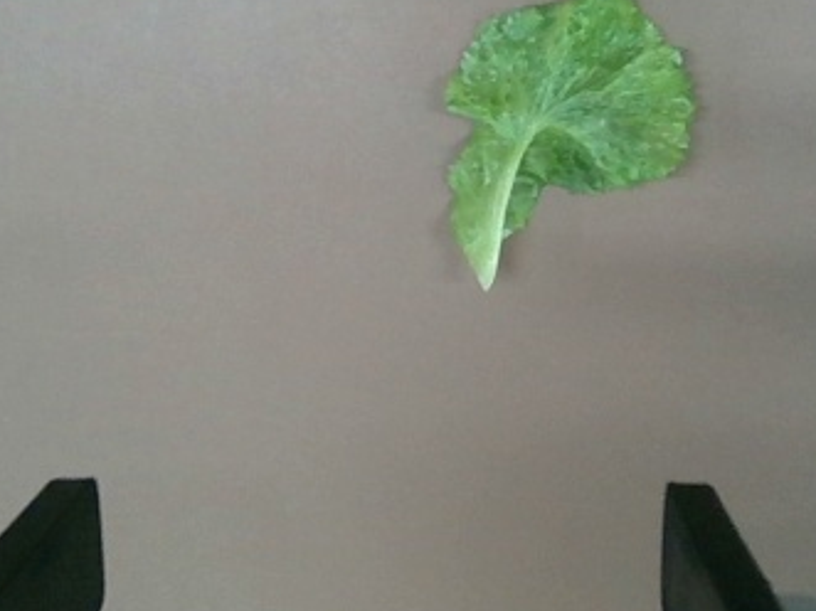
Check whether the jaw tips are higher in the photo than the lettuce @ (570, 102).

No.

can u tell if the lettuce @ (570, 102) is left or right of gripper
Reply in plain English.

That's right.

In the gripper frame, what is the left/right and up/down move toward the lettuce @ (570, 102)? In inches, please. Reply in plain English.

Go 3.1 in right and 2.8 in up.

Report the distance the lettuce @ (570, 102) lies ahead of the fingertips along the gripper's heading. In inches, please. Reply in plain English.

Around 14.0 in forward.

